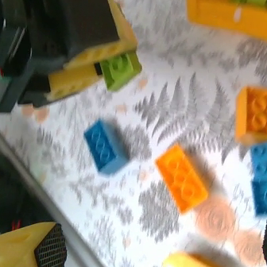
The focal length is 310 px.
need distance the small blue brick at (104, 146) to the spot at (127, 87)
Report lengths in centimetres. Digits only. 8.9
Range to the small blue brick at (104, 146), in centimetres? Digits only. 37.5
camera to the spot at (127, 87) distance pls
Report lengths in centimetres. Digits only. 41.0
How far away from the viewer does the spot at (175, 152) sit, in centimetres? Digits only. 31.5
